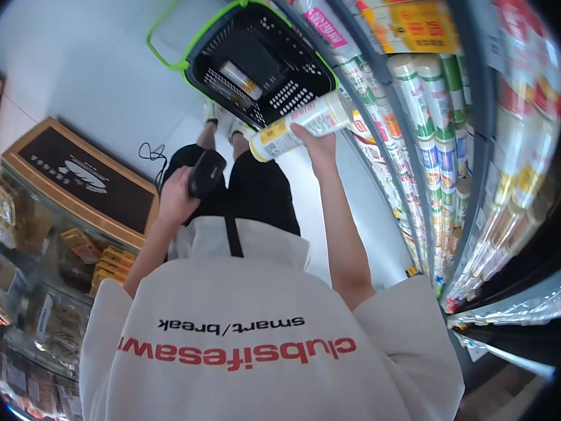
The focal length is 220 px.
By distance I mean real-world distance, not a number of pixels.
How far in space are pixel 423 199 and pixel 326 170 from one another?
731mm

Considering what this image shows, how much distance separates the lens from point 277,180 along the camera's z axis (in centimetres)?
68.7

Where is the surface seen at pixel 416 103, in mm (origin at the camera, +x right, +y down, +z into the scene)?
(350, -268, 414)

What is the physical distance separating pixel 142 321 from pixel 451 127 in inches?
29.02

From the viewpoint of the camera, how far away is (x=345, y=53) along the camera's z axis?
1.623 ft

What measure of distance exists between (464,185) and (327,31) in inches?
27.41

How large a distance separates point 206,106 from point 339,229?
0.926m

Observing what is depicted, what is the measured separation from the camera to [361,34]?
0.331m

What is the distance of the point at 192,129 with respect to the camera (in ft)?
3.241

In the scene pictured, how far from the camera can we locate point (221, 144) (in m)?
1.026

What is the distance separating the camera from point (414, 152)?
1.995 ft

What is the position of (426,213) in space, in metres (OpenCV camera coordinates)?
(0.761, 0.022, 0.923)

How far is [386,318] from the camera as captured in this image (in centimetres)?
25.2

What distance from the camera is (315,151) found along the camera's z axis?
16.18 inches

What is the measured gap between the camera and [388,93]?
46.9 cm

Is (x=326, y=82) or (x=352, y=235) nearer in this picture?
(x=352, y=235)

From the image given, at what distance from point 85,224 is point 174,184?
697 millimetres

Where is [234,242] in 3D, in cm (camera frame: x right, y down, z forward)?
(-9.4, 6.6, 42.9)

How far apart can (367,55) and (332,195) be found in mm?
356
